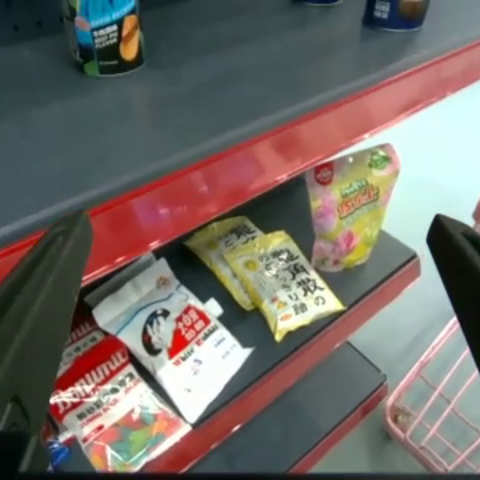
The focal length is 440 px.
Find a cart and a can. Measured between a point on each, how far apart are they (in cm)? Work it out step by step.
Cart: pixel (448, 431), depth ≈ 106.6 cm
Can: pixel (102, 20), depth ≈ 35.8 cm
Offset across the image ≈ 90.5 cm
Depth offset = 106.6 - 35.8 = 70.8 cm
Straight-line distance = sqrt(offset across the image^2 + depth offset^2) = sqrt(90.5^2 + 70.8^2) = 114.9 cm
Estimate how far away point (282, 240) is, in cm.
78.7
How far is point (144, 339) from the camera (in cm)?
62.0
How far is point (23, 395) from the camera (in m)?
0.083
